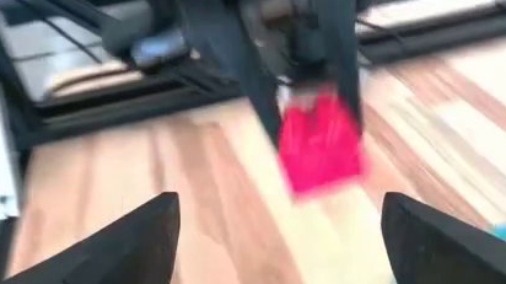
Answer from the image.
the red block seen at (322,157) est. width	3.5 cm
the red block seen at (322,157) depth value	16.3 cm
